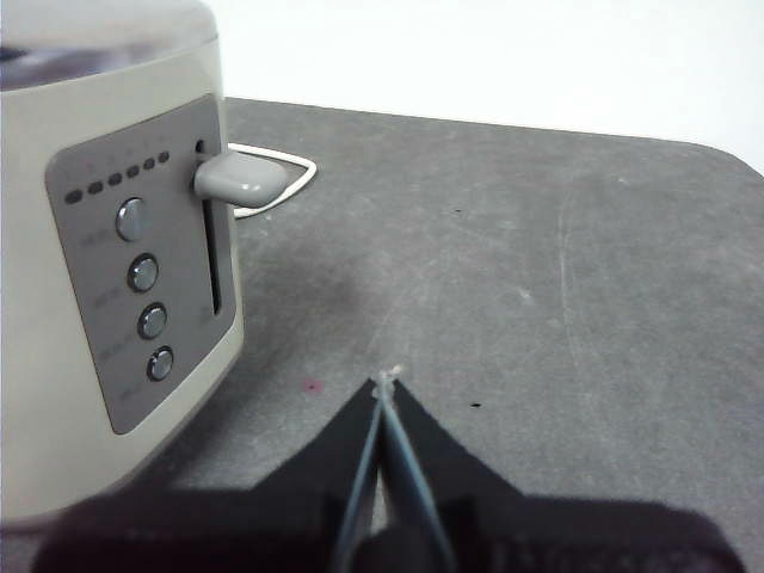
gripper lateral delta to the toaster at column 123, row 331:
91 mm to the left
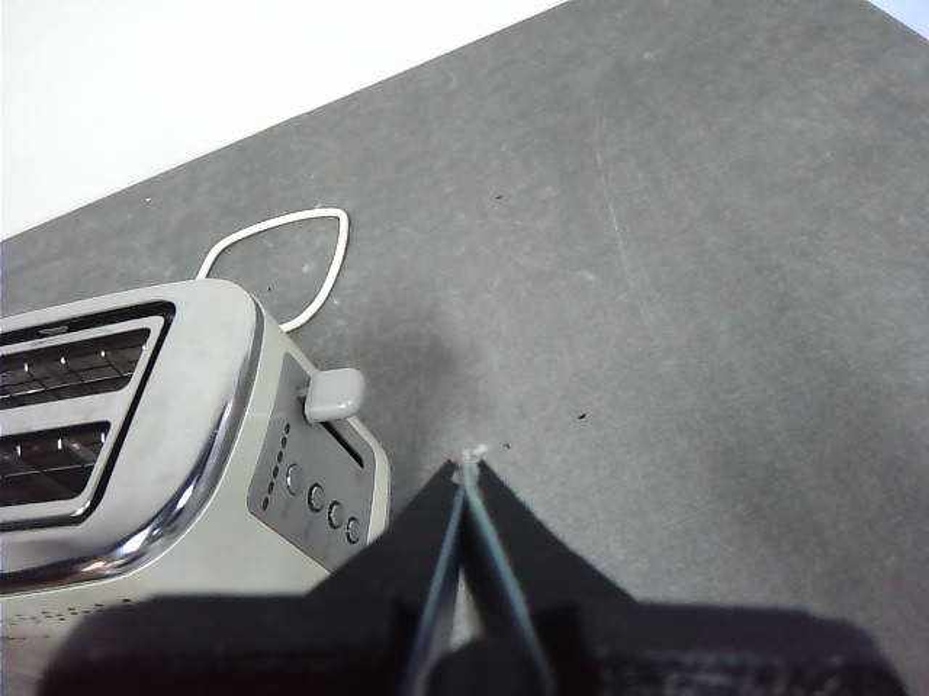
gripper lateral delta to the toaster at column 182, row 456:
115 mm to the left
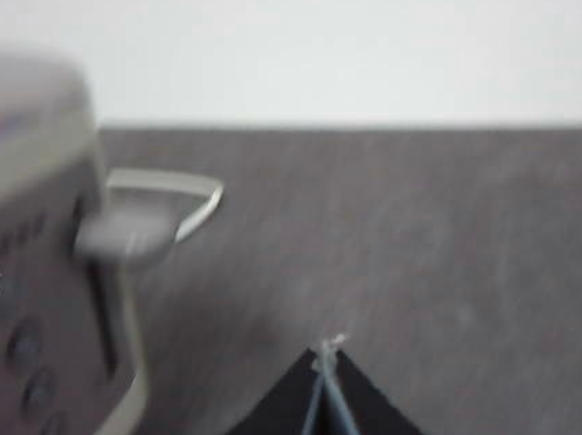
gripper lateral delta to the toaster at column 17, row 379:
99 mm to the left
